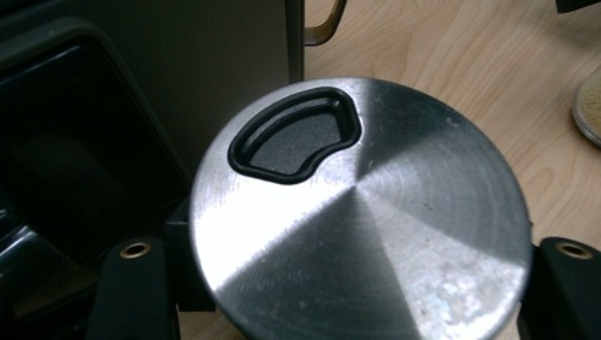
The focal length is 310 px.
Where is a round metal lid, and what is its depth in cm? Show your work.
Location: (362, 213)
Endpoints: (190, 208), (526, 208)
Size in pixels = 526 - 190 = 336 px
Real size: about 7.7 cm
Depth = focal length * real size / size in pixels = 310 * 7.7 / 336 = 7.1 cm
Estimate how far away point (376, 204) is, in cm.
7.1
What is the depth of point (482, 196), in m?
0.071
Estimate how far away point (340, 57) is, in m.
0.238
